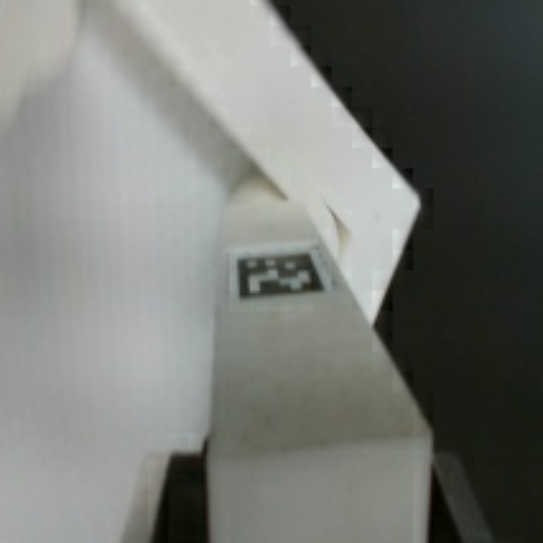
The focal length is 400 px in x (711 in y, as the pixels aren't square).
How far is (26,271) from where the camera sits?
0.562 ft

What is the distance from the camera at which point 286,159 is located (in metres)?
0.151

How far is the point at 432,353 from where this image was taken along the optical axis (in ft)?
0.657

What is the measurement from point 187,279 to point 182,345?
1.8 cm

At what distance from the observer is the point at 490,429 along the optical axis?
0.692 ft

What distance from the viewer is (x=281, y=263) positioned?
10.7 centimetres

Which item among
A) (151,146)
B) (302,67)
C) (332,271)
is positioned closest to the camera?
(332,271)

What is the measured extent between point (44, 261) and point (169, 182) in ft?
0.182

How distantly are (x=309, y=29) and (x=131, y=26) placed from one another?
0.072 metres

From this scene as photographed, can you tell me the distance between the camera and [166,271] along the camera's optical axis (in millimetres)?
178

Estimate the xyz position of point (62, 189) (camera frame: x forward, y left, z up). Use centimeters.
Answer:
(16.7, 8.6, 1.9)

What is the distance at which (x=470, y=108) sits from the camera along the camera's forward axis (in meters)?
0.181

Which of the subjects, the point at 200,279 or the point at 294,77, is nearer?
the point at 294,77

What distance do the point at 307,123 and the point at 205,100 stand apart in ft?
0.123

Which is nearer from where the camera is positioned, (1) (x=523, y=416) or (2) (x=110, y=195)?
(2) (x=110, y=195)

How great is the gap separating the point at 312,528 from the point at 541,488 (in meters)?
0.215

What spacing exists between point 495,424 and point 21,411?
231mm

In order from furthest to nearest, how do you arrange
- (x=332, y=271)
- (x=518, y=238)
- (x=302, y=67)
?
1. (x=518, y=238)
2. (x=302, y=67)
3. (x=332, y=271)

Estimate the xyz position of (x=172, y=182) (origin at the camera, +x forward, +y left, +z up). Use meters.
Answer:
(0.171, 0.042, 0.021)

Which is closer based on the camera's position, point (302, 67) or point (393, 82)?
point (302, 67)

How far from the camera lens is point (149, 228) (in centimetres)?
17.4

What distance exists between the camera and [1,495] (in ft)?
0.612

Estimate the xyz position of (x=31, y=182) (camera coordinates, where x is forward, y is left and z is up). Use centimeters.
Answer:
(16.5, 9.8, 2.0)
